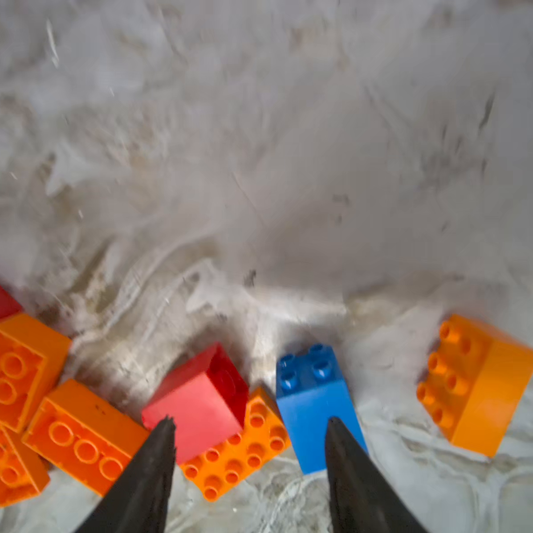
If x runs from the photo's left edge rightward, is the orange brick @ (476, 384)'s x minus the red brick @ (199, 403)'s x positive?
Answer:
yes
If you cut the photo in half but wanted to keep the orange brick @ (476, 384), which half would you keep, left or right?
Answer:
right
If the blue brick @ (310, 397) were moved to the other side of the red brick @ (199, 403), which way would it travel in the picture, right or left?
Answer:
left
